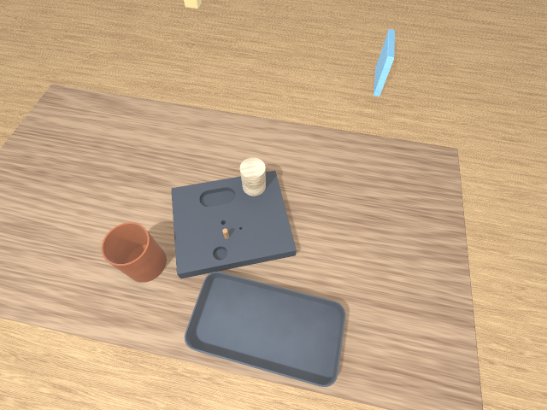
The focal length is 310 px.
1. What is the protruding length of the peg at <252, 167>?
6.2 cm
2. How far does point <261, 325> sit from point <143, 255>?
22.3 cm
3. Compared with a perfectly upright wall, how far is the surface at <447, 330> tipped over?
90°
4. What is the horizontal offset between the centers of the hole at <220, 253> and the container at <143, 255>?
13.9 cm
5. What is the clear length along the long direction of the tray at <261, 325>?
23.6 cm
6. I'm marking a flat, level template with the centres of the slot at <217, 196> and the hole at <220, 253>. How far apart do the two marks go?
11.7 cm
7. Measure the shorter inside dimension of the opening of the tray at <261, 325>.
12.1 cm
